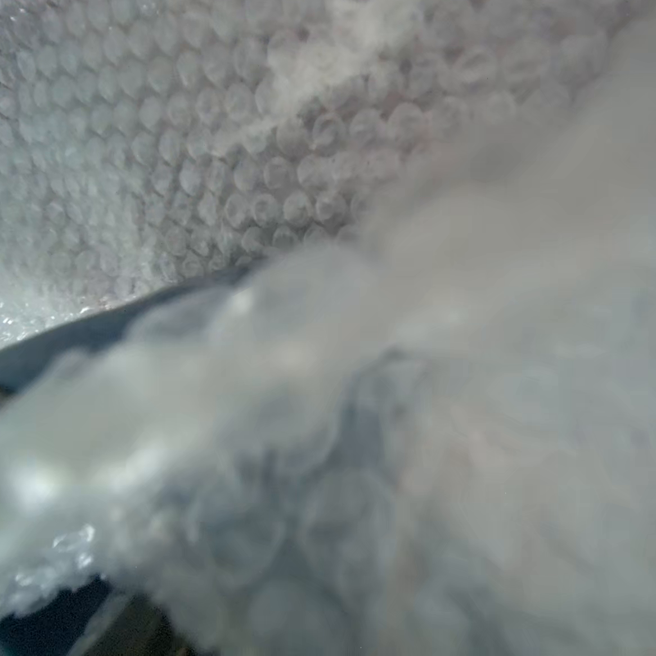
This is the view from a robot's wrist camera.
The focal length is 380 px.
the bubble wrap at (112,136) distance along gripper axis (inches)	3.1
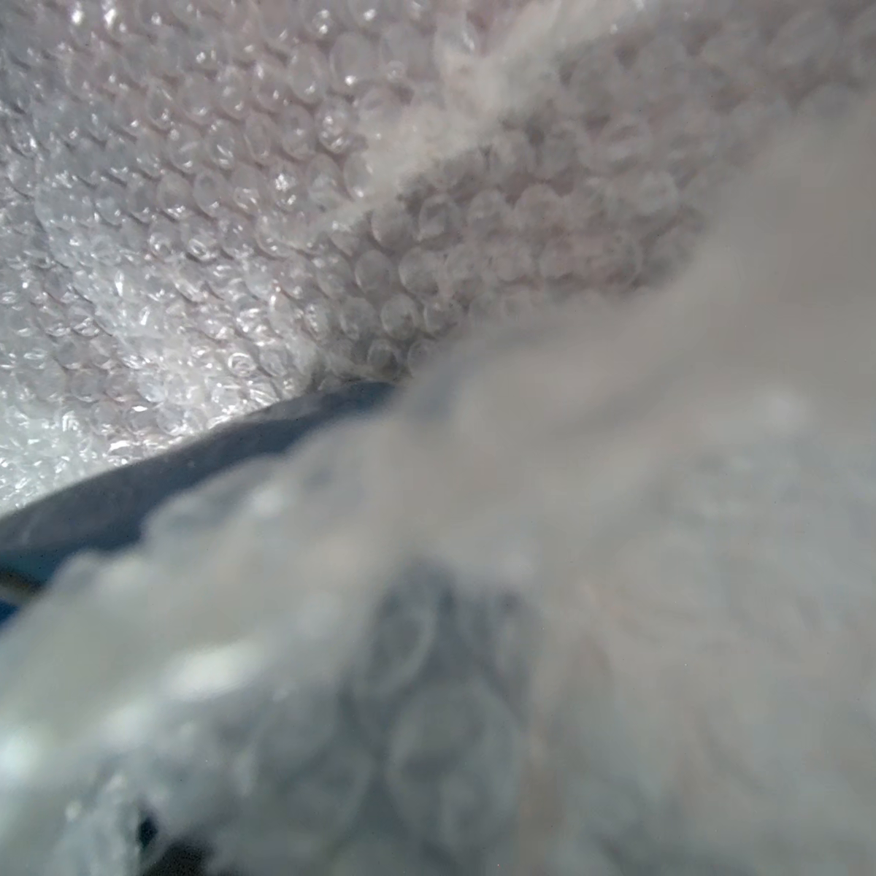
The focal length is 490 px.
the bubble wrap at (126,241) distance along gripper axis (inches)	3.2
